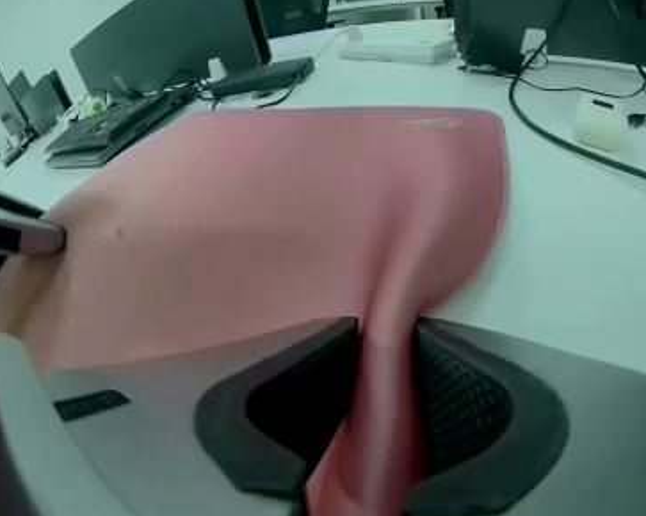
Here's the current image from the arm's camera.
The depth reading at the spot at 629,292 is 8.6 centimeters.
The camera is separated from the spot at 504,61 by 23.3 centimeters.
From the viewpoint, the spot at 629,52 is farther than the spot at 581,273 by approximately 5.4 centimeters.
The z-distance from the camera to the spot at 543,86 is 20.9 centimeters.
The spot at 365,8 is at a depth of 180.5 centimeters.
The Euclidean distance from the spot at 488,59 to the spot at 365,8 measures 258.3 centimeters.
